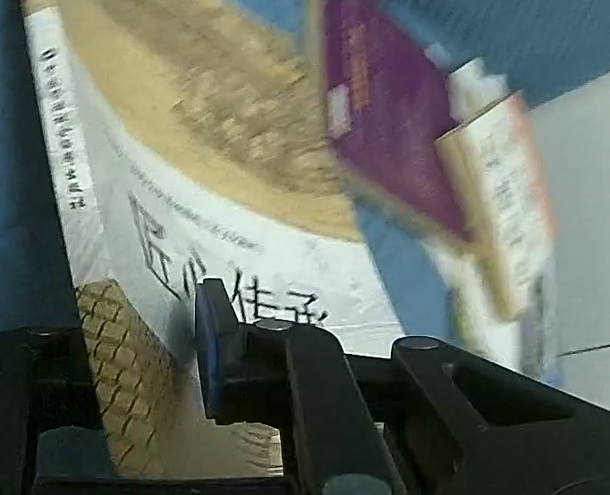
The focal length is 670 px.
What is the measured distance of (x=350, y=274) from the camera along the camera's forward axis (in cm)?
29.0

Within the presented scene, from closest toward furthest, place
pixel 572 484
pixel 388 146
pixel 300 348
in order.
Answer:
1. pixel 572 484
2. pixel 300 348
3. pixel 388 146

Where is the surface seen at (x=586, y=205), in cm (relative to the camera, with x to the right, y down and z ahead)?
(33.5, -3.8, 74.6)

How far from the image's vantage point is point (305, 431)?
0.079 m

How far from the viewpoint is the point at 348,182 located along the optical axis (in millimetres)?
367

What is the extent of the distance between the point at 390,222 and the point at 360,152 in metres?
0.057

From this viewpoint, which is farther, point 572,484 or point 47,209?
point 47,209

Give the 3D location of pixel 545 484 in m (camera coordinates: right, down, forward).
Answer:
(0.027, 0.026, 0.066)

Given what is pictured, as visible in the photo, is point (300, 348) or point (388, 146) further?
point (388, 146)

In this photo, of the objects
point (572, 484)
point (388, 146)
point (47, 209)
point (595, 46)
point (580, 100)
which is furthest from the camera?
point (580, 100)

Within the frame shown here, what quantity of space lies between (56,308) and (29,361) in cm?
13.2

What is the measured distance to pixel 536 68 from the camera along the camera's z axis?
62.4cm

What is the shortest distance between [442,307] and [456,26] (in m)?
0.236

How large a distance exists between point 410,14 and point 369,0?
2.86 inches

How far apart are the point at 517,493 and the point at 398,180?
1.160ft

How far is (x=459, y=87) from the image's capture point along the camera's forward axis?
1.748 ft

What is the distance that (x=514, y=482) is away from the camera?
0.067 m

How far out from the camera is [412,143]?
0.435 metres

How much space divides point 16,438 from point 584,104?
2.590ft

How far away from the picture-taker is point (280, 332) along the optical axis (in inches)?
4.25

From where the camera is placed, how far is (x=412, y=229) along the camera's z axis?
43.2 cm

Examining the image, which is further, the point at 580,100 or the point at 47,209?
the point at 580,100

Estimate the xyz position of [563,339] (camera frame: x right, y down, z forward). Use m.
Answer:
(0.311, 0.117, 0.758)
